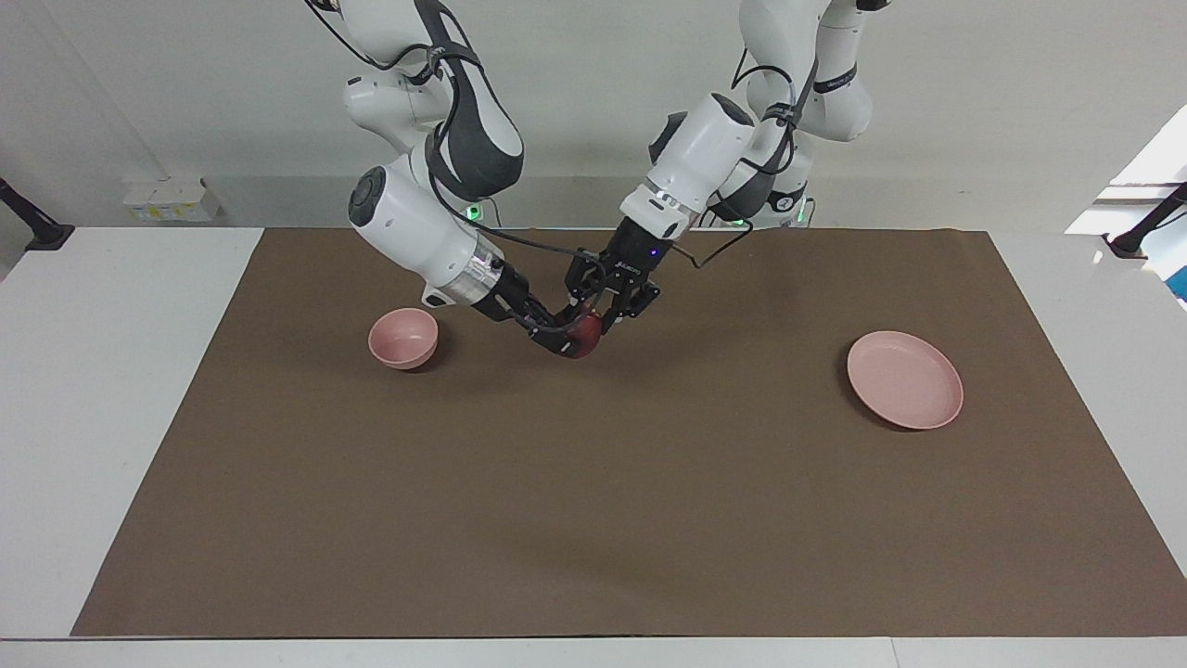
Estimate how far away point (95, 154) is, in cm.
178.1
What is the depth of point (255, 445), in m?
0.935
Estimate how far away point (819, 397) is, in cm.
99.6
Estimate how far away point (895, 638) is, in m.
0.779
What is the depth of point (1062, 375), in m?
1.042
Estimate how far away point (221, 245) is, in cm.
120.1
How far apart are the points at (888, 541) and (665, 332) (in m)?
0.495
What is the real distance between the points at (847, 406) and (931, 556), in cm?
25.6
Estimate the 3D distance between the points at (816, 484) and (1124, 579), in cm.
44.4
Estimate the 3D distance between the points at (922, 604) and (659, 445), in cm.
42.9
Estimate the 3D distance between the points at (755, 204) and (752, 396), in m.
0.364
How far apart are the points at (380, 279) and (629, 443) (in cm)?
60.7
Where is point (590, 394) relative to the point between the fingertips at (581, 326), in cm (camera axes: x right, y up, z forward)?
1.1, -11.8, 17.8
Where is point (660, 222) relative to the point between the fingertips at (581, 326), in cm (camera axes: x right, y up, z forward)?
9.6, 12.1, -15.0
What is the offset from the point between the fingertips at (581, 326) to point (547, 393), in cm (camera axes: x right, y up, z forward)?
-6.4, -11.6, 17.7
